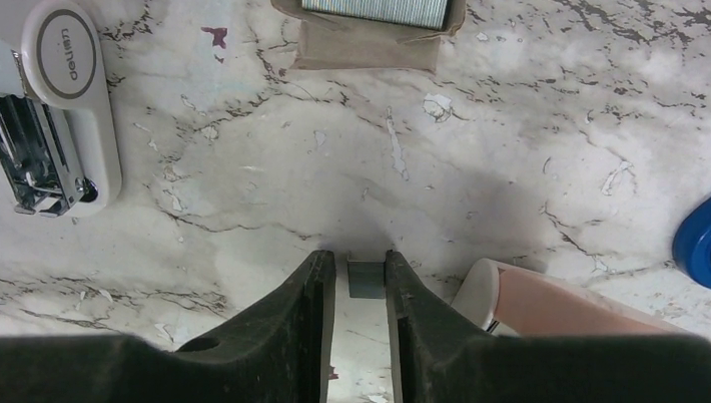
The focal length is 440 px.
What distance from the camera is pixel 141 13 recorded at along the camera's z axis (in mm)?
115

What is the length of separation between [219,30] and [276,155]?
0.124 ft

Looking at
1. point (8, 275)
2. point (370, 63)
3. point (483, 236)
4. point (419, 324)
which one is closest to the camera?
point (419, 324)

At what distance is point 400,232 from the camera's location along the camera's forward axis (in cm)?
14.4

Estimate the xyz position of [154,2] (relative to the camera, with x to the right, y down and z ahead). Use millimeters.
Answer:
(-52, -51, 114)

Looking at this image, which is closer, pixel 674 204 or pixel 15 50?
pixel 15 50

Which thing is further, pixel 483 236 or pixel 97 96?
pixel 483 236

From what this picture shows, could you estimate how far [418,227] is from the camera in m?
0.14

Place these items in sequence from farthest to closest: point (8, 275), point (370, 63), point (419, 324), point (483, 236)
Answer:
point (8, 275) → point (483, 236) → point (370, 63) → point (419, 324)

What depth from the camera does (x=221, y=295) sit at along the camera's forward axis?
166 millimetres

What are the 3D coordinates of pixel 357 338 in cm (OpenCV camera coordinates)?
(0.1, 5.4, 17.2)

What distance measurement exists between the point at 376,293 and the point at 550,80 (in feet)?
0.30

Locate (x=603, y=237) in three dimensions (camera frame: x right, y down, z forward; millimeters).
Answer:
(81, 12, 138)

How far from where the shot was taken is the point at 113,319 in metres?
0.18

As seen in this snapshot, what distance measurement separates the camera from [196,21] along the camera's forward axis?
4.53 inches

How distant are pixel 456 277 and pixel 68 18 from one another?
134 mm

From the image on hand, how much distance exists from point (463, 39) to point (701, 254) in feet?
0.33

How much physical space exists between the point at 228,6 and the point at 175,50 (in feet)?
0.07

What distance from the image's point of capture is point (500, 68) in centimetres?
11.4

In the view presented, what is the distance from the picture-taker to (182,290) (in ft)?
0.55

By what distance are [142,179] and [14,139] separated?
0.03 metres

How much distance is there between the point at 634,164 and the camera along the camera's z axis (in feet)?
0.41

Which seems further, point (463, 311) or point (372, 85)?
point (463, 311)
